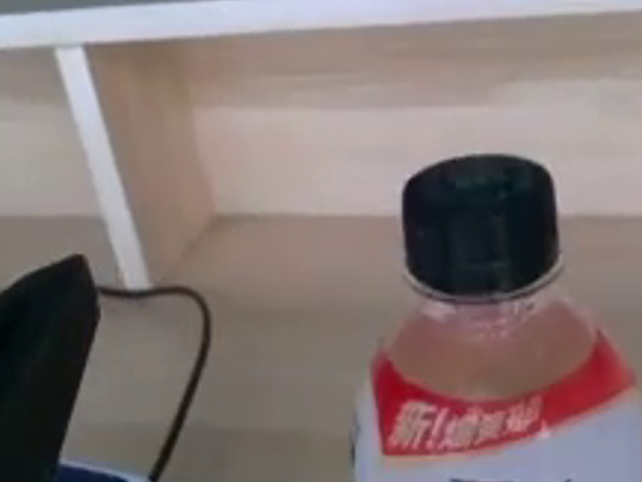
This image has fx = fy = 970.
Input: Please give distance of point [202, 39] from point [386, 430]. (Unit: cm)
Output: Around 47.2 cm
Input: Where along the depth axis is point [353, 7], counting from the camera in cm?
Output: Around 46.9 cm
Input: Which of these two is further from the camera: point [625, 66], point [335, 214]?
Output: Point [335, 214]
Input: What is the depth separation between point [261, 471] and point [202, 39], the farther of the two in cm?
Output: Around 18.3 cm
